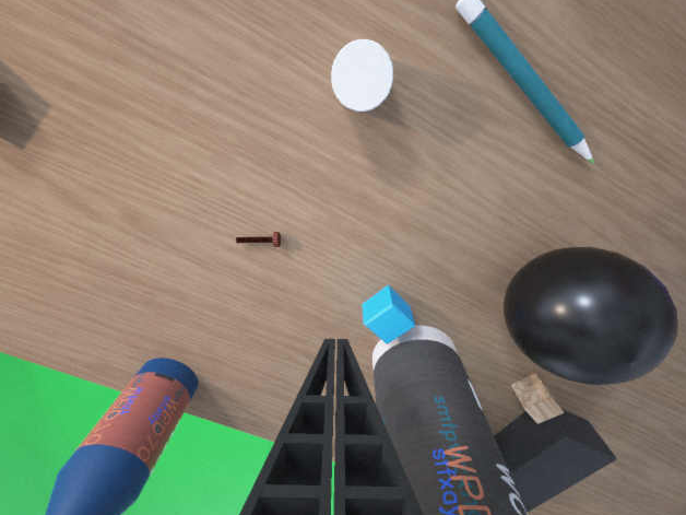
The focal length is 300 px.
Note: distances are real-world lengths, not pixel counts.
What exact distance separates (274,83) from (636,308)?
0.653 feet

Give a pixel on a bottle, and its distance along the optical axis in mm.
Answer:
(123, 445), 184 mm

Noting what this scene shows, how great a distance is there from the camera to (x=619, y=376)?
5.56 inches

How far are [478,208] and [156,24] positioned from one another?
193 mm

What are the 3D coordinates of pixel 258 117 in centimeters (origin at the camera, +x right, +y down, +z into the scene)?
(-4.5, -7.5, 16.1)

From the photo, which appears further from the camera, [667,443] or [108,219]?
[667,443]

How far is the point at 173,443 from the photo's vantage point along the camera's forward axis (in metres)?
1.558

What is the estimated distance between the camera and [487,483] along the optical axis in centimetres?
13.1

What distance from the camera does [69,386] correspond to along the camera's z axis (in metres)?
1.378

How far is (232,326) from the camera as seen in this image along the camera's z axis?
0.227m

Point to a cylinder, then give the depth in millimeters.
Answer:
[362, 75], 126 millimeters

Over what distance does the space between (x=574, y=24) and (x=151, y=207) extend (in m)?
0.242

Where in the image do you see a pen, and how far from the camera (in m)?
[522, 72], 0.142 m

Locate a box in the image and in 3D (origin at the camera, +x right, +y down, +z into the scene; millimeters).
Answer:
(551, 455), at (162, 154, 235)

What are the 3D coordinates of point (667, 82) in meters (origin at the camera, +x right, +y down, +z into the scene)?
(0.161, -0.086, 0.150)

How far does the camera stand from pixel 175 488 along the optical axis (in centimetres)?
175.8

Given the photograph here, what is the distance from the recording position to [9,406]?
1.453 m

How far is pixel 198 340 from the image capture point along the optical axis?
0.768ft

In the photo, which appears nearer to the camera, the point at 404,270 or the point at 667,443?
the point at 404,270

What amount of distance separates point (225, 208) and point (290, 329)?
10.0cm

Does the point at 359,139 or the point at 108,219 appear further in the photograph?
the point at 108,219

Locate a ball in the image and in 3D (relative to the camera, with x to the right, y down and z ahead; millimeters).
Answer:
(590, 315), at (112, 26, 137)

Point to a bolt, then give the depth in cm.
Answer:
(262, 240), 18.7 cm
